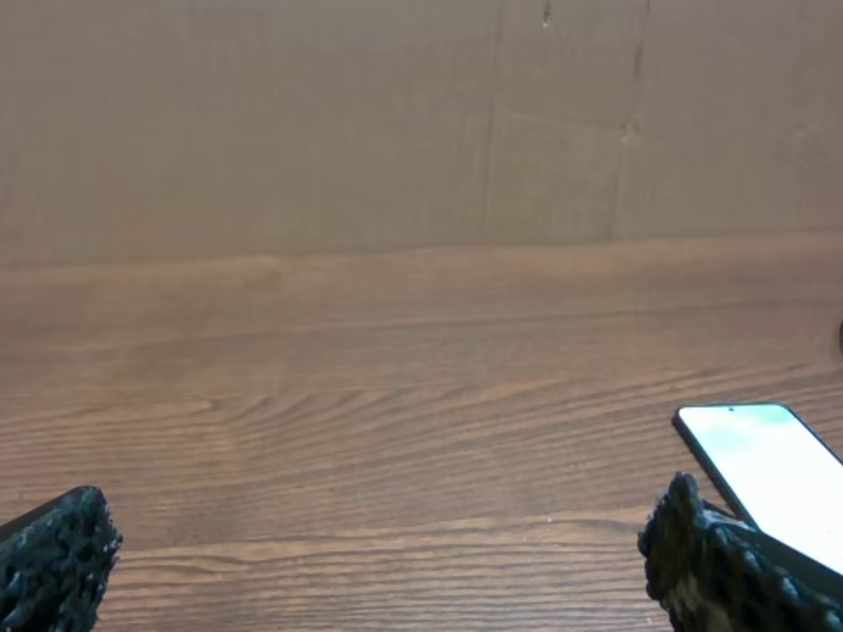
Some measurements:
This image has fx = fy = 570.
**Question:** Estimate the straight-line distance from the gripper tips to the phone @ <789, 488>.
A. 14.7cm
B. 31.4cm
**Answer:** B

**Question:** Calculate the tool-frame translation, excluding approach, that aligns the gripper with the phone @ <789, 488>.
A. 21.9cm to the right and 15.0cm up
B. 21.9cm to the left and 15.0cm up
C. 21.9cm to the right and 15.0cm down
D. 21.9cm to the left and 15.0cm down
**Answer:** C

